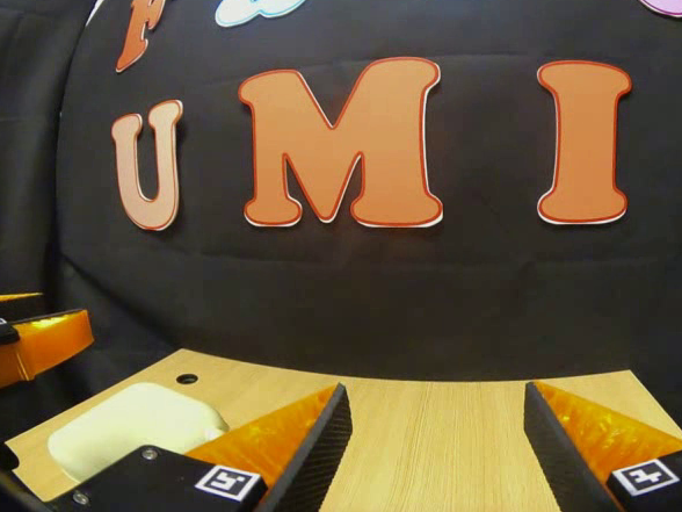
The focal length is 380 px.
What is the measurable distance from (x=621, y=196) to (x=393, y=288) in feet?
1.444

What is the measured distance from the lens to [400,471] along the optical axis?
1.545ft

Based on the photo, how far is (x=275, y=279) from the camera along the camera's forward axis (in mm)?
734

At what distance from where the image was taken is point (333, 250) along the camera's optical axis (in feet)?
2.202

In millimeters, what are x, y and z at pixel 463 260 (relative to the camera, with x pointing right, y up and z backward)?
(205, -11, -603)

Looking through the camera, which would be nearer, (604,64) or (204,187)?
(604,64)

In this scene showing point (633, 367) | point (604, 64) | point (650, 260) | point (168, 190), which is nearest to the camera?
point (604, 64)

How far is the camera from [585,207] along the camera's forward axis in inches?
19.92

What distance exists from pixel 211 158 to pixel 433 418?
690 mm

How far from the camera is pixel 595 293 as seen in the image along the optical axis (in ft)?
1.792

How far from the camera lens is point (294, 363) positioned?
0.805 meters

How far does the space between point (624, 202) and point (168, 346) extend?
3.675 ft

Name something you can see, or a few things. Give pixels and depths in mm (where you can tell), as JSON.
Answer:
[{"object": "table", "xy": [426, 447], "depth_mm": 518}, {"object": "suitcase", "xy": [130, 424]}]

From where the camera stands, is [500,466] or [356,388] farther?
[356,388]

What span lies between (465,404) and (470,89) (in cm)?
62.4

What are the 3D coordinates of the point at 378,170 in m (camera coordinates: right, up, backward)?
(0.059, 0.159, -0.594)

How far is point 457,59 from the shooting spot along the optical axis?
0.498 m

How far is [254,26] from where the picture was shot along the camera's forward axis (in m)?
0.592
